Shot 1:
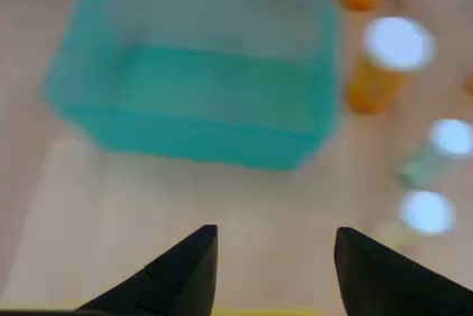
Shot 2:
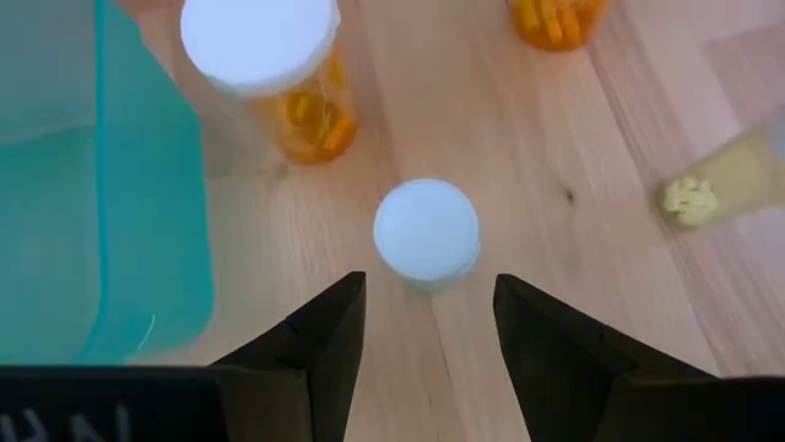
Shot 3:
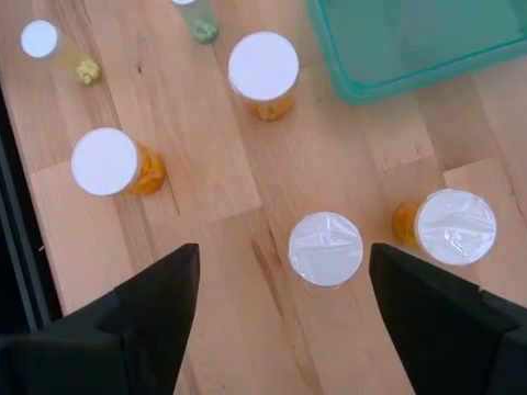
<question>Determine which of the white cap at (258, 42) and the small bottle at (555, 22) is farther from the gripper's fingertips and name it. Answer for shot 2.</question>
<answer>the small bottle</answer>
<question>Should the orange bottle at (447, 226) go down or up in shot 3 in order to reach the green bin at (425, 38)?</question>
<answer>up</answer>
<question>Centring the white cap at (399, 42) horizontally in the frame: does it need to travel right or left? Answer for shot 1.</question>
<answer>left</answer>
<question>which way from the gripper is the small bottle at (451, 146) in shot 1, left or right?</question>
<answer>right</answer>
